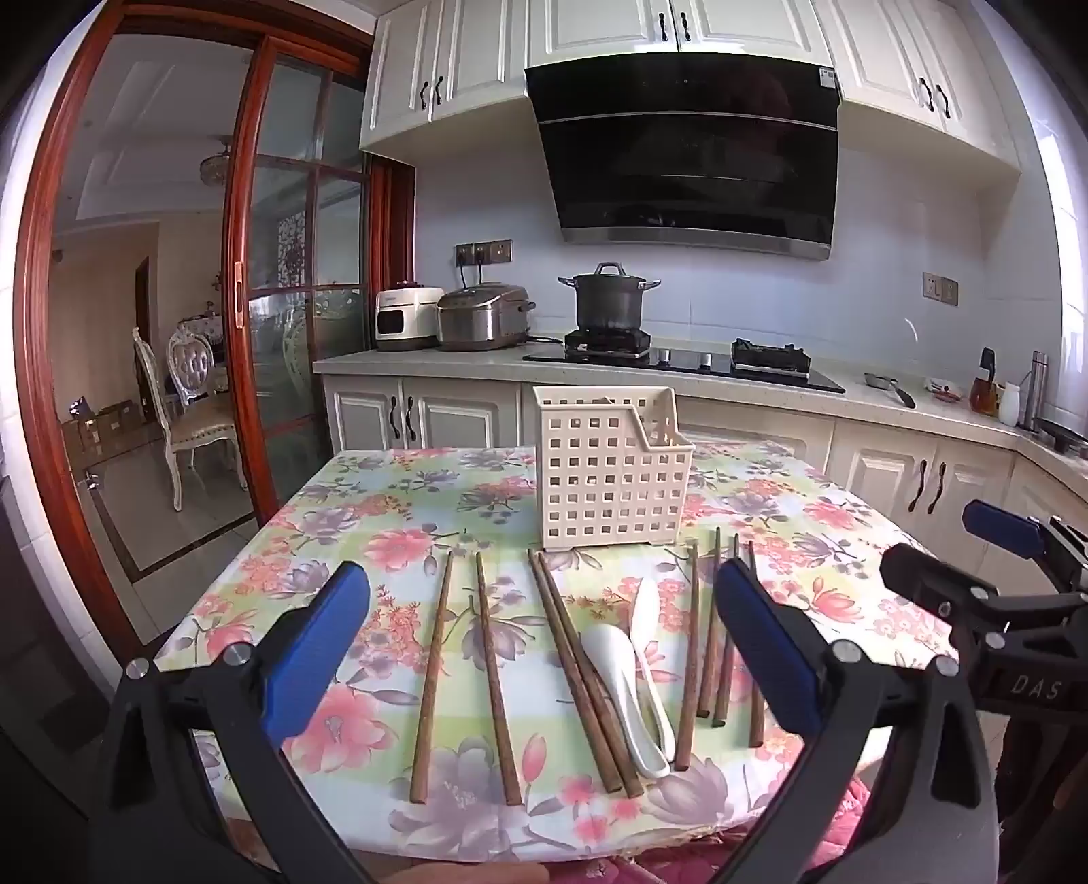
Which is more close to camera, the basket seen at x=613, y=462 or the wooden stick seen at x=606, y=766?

Closer: the wooden stick

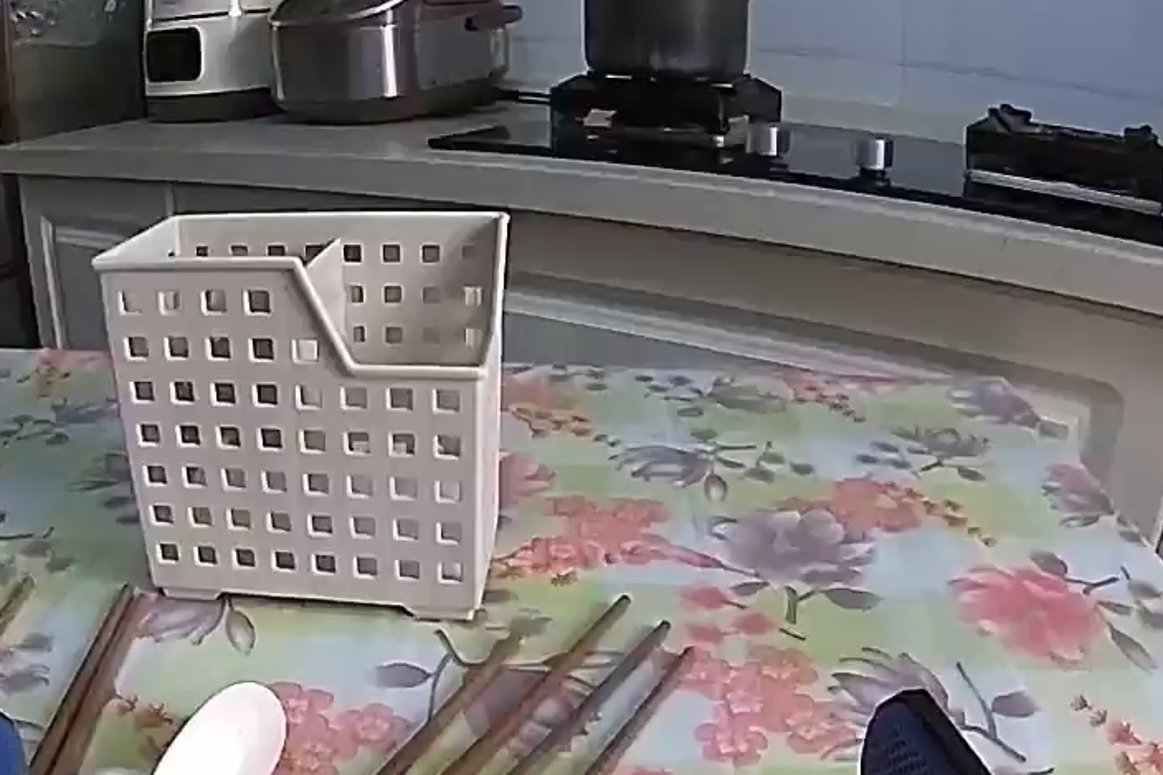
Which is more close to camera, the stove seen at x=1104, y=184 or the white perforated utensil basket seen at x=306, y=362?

Closer: the white perforated utensil basket

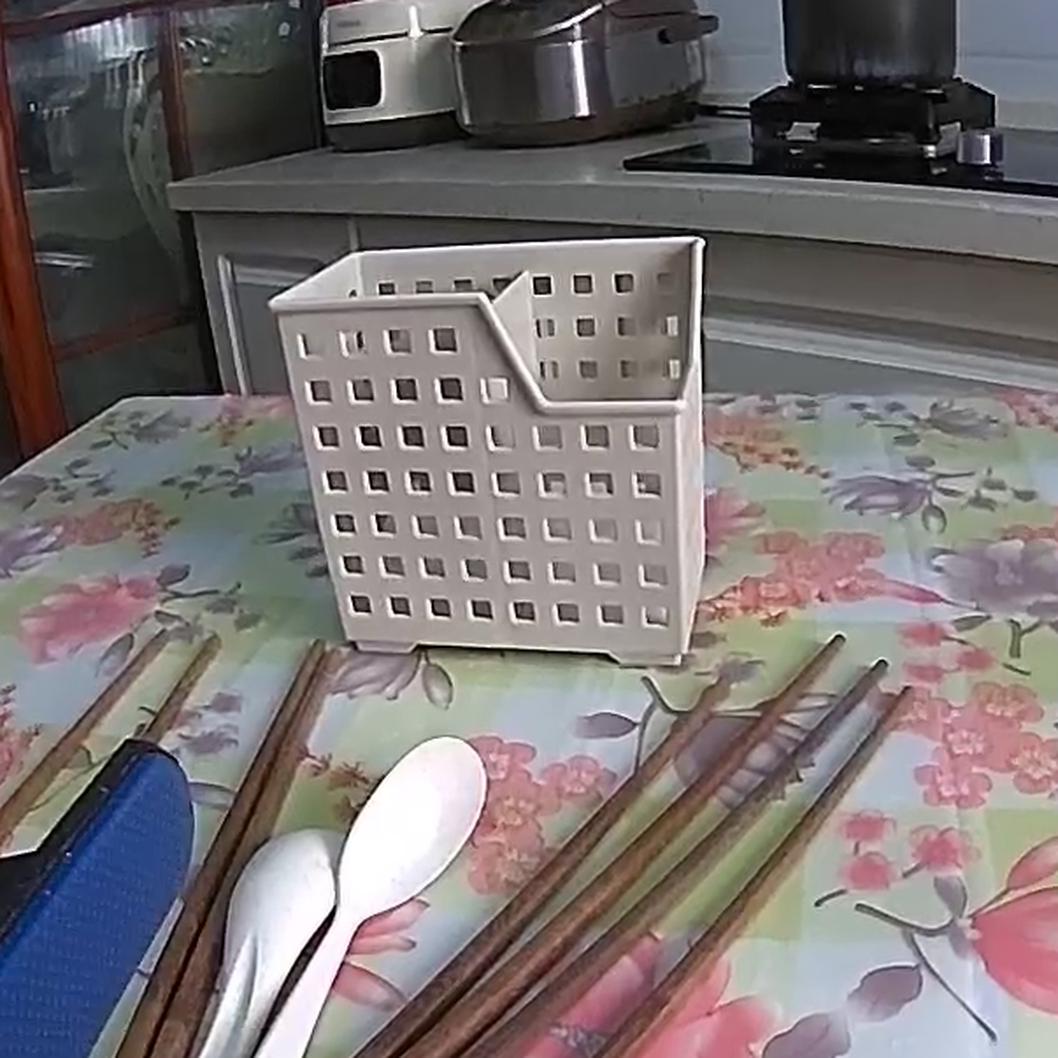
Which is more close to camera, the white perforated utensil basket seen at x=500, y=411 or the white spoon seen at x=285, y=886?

Closer: the white spoon

